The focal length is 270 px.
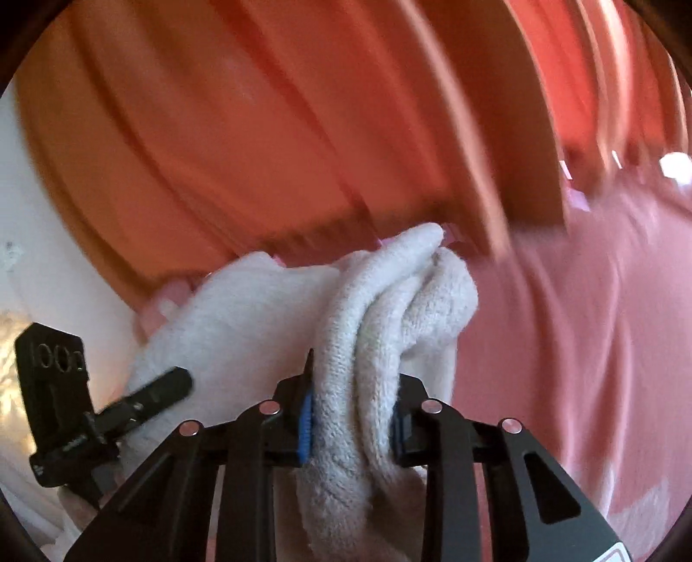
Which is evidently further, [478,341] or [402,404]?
[478,341]

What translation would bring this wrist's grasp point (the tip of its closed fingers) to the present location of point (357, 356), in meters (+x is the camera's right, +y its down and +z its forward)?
(0.003, -0.012, -0.034)

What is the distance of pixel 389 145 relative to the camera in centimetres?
33.9

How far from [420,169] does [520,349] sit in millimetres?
281

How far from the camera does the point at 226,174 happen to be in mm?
418

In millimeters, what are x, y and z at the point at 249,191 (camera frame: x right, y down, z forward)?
(-180, -181, 454)

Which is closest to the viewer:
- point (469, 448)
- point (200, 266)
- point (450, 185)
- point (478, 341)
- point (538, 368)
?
point (469, 448)

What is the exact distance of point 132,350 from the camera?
0.692 meters

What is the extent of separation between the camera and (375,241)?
49.4 cm

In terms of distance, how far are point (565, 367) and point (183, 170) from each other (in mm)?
638

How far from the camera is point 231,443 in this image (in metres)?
0.062

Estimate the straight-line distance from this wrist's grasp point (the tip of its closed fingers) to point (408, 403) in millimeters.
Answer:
50

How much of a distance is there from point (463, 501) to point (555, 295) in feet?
1.012

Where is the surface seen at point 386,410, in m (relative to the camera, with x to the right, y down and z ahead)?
(0.013, 0.040, 0.080)

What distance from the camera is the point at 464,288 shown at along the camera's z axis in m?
0.114

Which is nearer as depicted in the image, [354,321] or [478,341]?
[354,321]

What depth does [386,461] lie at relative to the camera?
0.234 ft

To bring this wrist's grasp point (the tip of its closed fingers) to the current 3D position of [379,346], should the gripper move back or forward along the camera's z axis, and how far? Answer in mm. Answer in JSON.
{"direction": "back", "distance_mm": 36}

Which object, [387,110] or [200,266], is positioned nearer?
[387,110]

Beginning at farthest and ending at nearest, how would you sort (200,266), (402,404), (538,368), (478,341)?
(200,266)
(478,341)
(538,368)
(402,404)

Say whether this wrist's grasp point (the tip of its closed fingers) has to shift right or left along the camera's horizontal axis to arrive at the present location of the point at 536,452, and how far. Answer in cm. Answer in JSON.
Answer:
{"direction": "right", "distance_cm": 5.5}

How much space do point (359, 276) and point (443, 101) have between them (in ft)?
0.885

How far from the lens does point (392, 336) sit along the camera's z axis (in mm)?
96

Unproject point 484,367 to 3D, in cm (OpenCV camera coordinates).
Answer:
(14.6, 8.3, 24.6)

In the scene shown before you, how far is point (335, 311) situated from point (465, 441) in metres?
0.067

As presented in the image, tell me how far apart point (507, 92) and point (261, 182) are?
421 mm

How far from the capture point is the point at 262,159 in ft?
1.315
